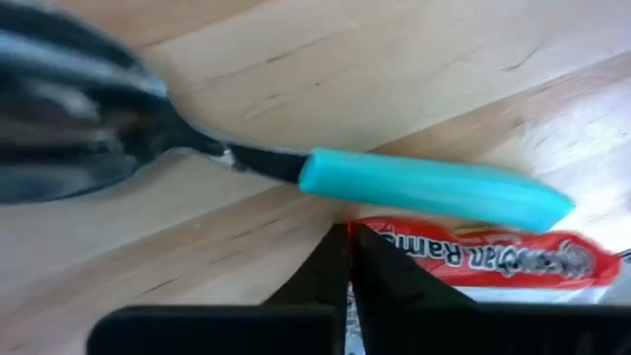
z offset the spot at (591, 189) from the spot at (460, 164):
4 cm
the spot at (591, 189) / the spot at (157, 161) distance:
17 cm
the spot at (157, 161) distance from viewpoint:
7 cm
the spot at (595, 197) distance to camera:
14 cm
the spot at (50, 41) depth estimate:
5 cm
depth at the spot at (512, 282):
11 cm
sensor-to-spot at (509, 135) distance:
10 cm
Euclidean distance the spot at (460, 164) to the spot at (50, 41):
10 cm
